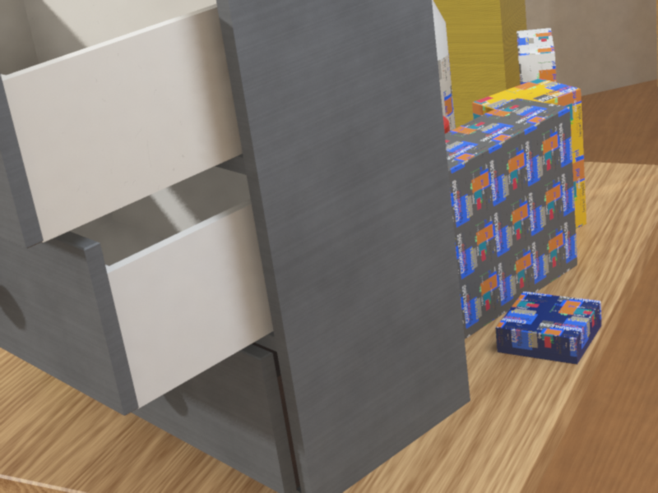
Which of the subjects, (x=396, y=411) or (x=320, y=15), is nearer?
(x=320, y=15)

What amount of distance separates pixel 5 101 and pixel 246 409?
32.9 centimetres

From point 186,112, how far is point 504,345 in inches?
17.18

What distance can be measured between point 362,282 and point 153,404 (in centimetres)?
23.7

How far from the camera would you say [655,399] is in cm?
240.7

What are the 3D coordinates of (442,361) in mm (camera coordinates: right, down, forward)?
(93, 94, 979)

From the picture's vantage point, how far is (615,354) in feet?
8.466

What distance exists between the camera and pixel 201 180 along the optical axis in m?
0.955

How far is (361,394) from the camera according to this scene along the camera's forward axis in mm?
916

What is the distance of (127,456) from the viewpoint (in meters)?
1.011

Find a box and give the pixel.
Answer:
(549, 327)

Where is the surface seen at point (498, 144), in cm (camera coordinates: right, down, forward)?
(15.3, -9.3, 108.1)

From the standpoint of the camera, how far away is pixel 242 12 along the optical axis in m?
0.751

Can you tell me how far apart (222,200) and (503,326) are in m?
0.293

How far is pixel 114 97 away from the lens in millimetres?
723

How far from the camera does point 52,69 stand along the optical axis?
27.13 inches

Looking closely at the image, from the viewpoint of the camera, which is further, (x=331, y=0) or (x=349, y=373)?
(x=349, y=373)
